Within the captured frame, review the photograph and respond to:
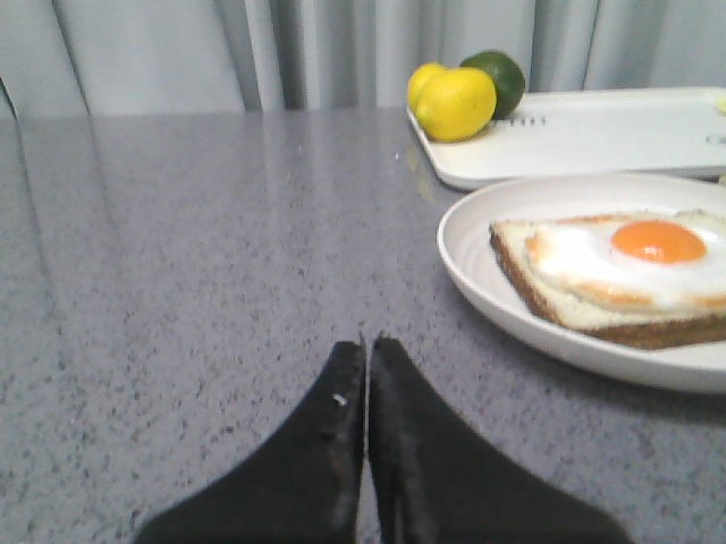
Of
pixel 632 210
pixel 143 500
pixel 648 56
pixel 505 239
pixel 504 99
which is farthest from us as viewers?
pixel 648 56

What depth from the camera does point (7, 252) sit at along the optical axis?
1.161ft

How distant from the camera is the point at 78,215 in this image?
15.87 inches

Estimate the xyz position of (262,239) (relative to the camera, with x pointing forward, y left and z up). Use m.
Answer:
(0.355, 0.065, 0.005)

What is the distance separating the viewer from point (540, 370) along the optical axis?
0.760 ft

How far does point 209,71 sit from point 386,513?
65.1 centimetres

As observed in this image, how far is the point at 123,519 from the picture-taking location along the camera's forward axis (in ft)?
0.578

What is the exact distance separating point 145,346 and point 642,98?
1.957 ft

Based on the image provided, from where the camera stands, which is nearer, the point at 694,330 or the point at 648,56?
the point at 694,330

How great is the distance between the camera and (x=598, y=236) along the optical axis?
0.918ft

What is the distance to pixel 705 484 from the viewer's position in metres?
0.178

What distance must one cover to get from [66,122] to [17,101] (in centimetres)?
7.0

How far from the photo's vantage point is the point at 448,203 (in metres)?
0.399

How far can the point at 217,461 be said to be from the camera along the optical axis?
19.5 cm

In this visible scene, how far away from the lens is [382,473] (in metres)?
0.093

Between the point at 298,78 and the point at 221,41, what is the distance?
102 mm

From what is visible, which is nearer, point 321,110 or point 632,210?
point 632,210

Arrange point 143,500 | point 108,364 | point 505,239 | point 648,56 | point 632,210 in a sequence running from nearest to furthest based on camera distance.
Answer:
point 143,500 < point 108,364 < point 505,239 < point 632,210 < point 648,56

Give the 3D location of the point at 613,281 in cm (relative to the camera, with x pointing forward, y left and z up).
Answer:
(24.5, -10.9, -1.5)

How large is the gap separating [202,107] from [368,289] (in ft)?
1.553

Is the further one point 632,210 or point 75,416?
point 632,210

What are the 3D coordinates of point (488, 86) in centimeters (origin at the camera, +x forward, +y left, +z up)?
(51.2, -11.4, 14.7)

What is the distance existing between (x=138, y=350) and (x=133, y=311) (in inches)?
1.47
